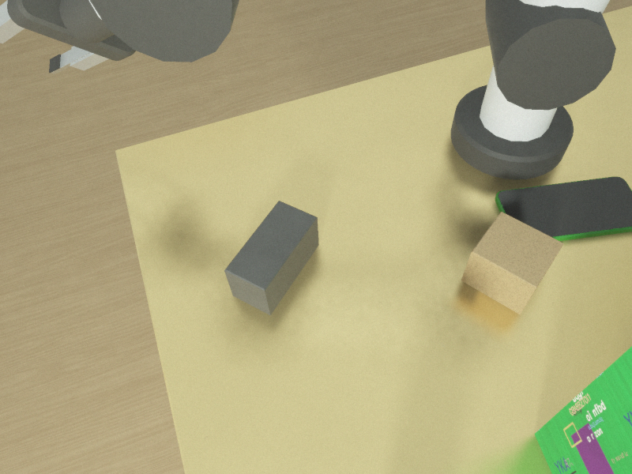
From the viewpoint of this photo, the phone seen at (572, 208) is 54.2 cm away.
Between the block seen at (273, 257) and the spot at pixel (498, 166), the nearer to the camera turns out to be the block seen at (273, 257).
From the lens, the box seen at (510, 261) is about 45.8 cm away.
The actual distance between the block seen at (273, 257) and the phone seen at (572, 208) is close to 31.4 cm.
